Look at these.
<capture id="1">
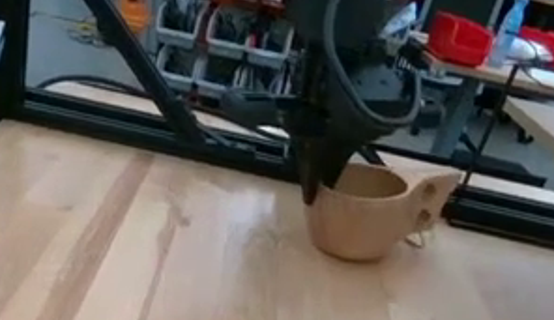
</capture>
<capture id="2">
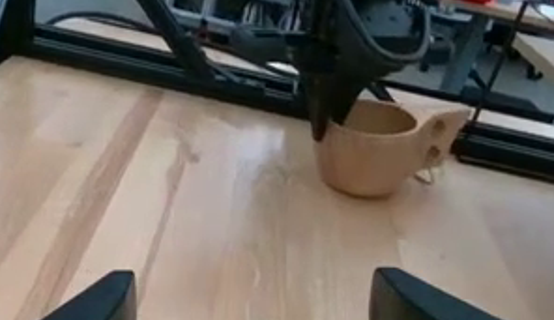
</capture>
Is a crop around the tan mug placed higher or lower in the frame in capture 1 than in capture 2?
lower
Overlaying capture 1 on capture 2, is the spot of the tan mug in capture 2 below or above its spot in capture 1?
above
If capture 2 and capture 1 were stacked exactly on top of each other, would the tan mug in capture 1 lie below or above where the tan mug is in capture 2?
below
